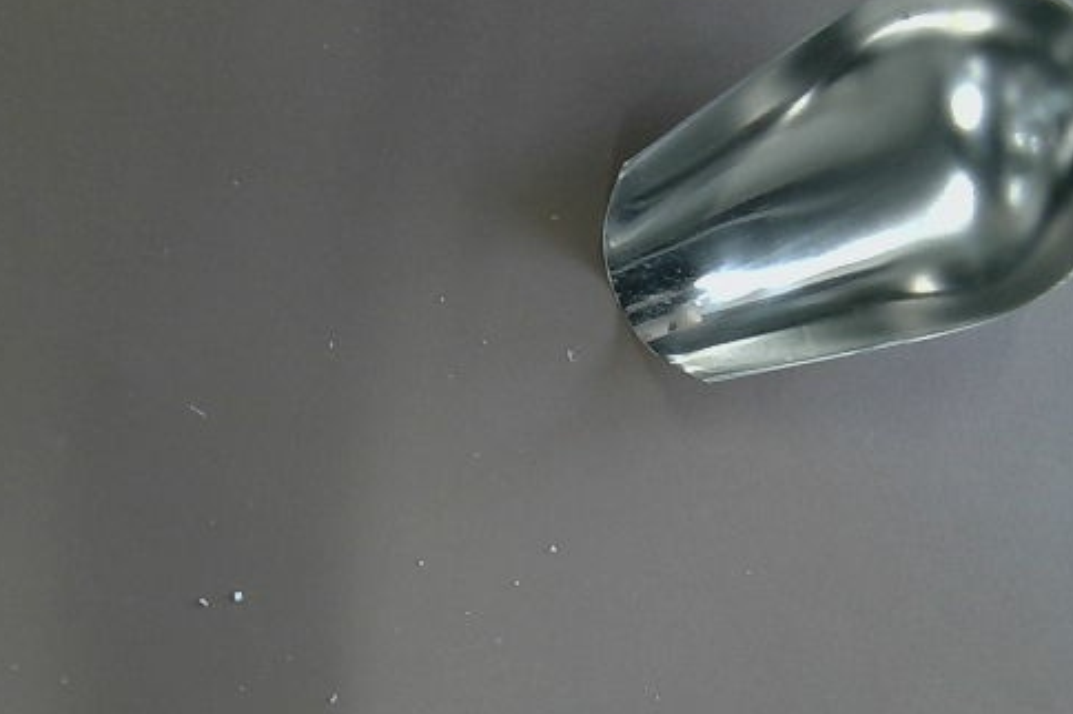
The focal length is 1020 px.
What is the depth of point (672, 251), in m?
0.315
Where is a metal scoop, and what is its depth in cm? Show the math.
Location: (865, 171)
Opposite edges: (874, 1), (1013, 308)
Size in pixels = sqrt((1013 - 874)^2 + (308 - 1)^2) = 337 px
Actual size ≈ 10.0 cm
Distance = focal length * actual size / size in pixels = 1020 * 10.0 / 337 = 30.3 cm
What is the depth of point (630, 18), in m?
0.319
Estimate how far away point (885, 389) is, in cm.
33.8
